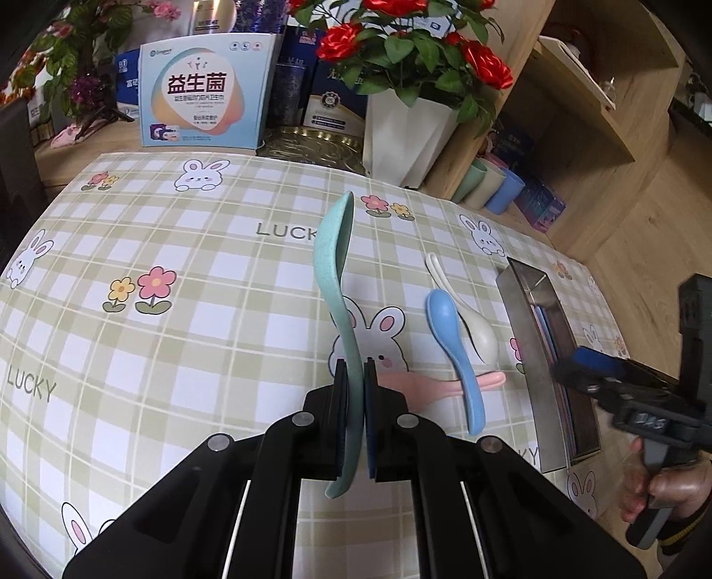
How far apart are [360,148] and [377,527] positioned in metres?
0.642

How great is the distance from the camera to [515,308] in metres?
0.306

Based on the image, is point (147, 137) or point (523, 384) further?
point (147, 137)

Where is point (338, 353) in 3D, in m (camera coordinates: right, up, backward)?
(-0.013, -0.047, -0.224)

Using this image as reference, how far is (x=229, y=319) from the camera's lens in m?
0.212

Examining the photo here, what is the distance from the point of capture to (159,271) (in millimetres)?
215

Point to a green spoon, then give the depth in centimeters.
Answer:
[335, 267], 10.3 centimeters

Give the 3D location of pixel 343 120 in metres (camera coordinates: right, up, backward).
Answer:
(-0.026, 0.426, -0.567)

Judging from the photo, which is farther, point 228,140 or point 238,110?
point 228,140

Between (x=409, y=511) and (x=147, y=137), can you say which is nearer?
(x=409, y=511)

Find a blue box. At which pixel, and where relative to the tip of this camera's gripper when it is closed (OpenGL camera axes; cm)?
[200, 94], offset (-27.4, 39.6, -20.1)

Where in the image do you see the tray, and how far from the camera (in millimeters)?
(525, 339), 278 millimeters

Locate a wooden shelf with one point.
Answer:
[579, 112]

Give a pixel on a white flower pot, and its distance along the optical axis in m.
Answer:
(405, 134), 0.372 m

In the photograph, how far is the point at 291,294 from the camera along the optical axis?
0.245m

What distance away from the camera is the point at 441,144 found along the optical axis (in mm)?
399

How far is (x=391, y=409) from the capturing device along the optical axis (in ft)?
0.291

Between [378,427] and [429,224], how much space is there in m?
0.360

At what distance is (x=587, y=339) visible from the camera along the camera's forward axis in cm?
36.5

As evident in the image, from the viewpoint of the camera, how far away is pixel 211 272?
0.233 meters

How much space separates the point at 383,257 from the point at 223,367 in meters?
0.207

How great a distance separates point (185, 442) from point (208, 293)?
12.9 cm
